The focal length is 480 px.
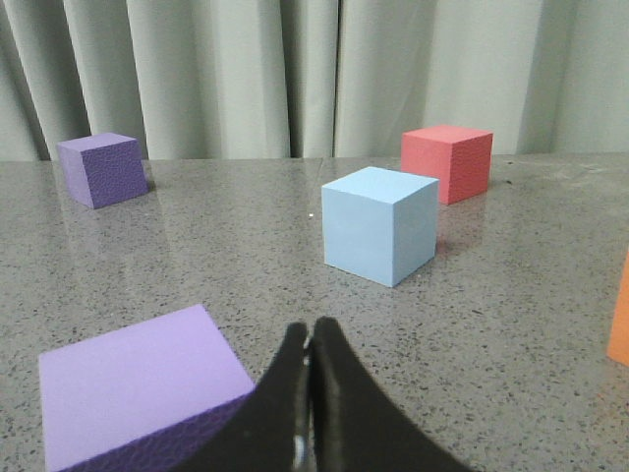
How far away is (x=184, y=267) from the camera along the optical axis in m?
0.363

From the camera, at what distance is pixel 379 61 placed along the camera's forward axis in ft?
1.921

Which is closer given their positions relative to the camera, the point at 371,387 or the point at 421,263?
the point at 371,387

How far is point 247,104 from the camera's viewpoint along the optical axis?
62.5 cm

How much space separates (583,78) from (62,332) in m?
0.606

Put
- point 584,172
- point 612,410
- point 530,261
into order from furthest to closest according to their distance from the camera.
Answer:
point 584,172 > point 530,261 > point 612,410

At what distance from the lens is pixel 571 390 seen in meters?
0.229

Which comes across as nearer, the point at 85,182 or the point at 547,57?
the point at 85,182

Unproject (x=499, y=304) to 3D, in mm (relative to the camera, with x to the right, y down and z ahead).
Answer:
(116, 49, 299)

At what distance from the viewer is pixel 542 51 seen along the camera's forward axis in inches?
21.97

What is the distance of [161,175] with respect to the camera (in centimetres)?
59.0

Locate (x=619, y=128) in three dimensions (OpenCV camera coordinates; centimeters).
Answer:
(37.6, -11.7, 59.5)

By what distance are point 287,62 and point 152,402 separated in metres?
0.529

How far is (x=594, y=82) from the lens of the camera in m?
0.583

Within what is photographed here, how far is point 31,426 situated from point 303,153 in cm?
47.5

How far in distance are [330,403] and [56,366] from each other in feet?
0.426

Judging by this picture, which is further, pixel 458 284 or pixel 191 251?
pixel 191 251

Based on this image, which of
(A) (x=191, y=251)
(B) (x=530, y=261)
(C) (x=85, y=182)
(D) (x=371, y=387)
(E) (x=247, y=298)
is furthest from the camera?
(C) (x=85, y=182)

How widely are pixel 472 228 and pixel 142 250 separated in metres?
0.272

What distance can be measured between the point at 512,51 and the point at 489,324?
0.399 metres

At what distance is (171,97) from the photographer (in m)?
0.639

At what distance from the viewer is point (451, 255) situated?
363 millimetres

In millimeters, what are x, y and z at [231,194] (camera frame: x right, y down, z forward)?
(-85, -32, 516)
